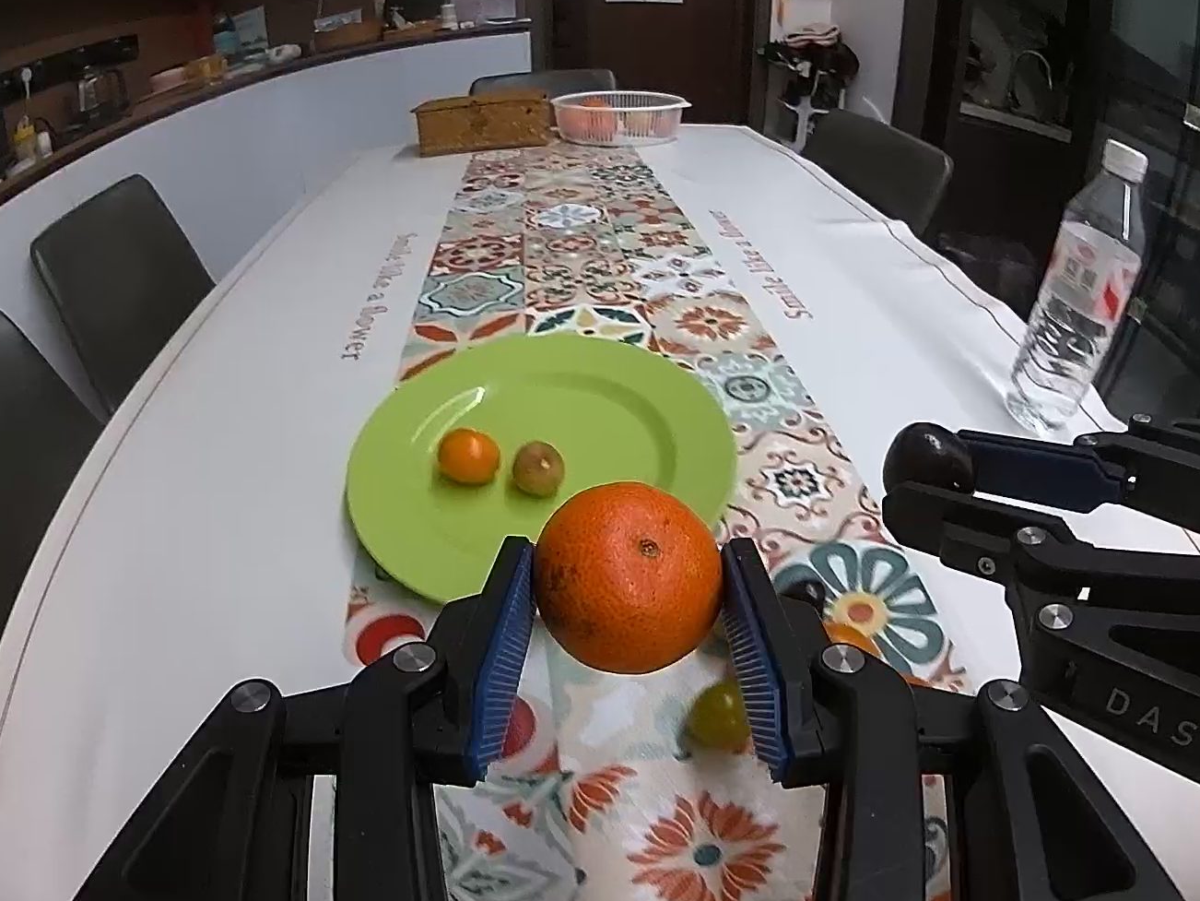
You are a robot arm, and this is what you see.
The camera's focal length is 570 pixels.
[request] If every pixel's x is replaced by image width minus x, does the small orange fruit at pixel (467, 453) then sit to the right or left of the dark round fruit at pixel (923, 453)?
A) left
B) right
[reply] B
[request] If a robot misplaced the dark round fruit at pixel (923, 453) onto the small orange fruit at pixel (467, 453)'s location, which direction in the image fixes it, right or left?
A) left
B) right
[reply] B
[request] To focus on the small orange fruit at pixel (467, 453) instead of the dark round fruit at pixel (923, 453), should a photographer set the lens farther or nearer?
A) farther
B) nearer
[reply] A
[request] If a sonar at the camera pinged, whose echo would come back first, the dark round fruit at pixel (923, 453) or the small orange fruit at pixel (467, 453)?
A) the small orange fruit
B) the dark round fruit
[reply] B
